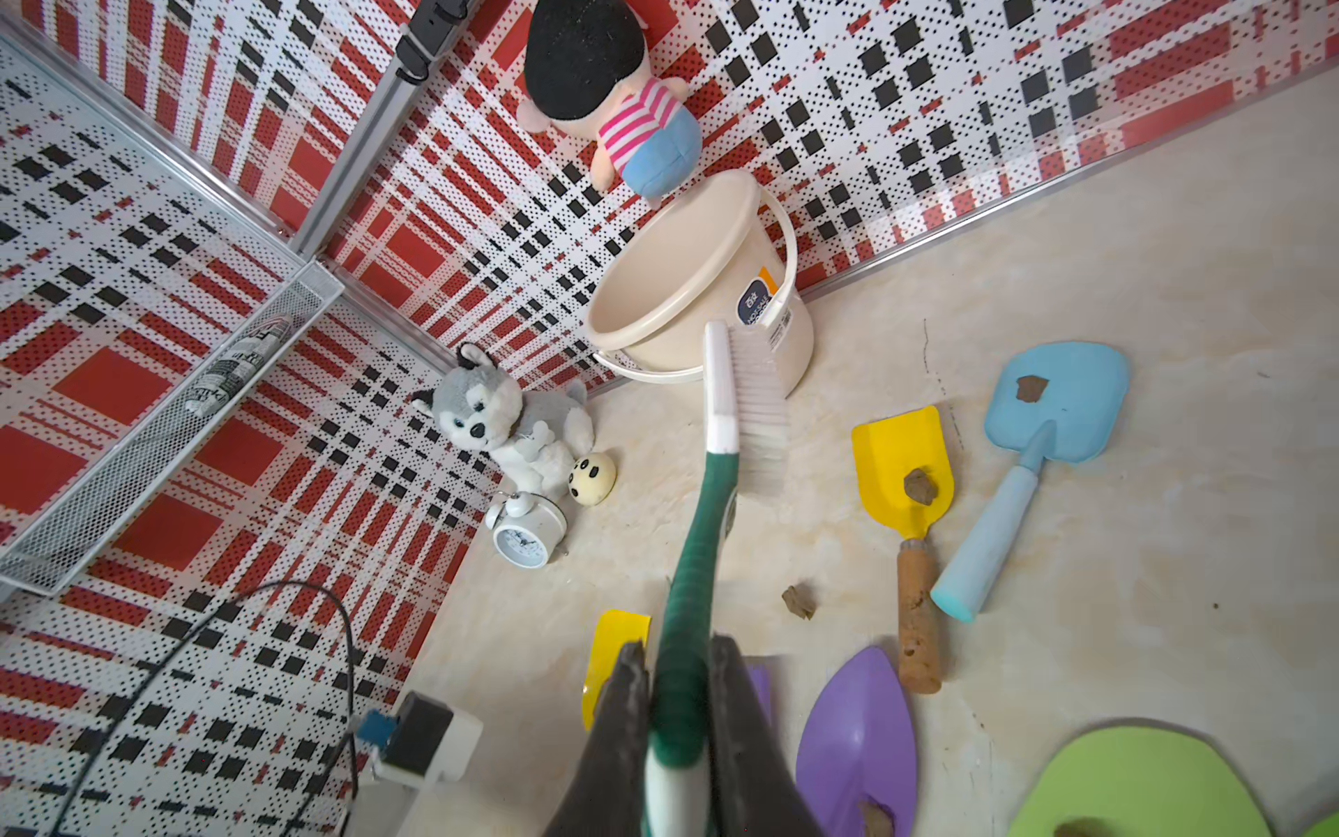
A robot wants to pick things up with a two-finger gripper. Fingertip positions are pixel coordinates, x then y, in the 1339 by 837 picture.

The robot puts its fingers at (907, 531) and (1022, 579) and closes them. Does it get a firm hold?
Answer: Yes

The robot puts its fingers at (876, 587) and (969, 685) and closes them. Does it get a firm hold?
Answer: No

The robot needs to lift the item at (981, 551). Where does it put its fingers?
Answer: [[957, 538], [1033, 564]]

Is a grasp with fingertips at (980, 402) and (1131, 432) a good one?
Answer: Yes

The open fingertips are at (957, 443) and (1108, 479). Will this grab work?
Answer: No

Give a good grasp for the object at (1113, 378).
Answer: [[985, 393], [1142, 405]]

